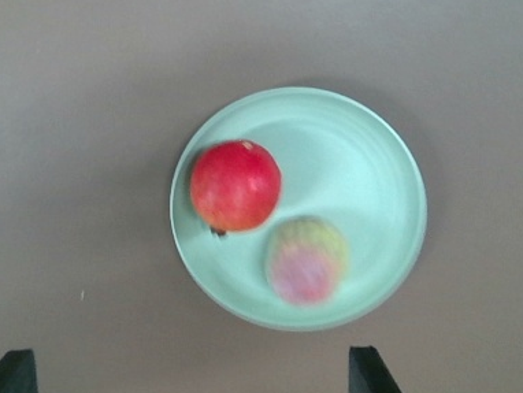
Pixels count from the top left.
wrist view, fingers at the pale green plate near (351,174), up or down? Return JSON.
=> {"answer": "up"}
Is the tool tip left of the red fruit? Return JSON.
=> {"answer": true}
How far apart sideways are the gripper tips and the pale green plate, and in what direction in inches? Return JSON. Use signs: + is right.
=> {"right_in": 4.9}
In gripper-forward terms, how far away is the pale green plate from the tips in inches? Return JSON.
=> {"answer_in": 12.6}
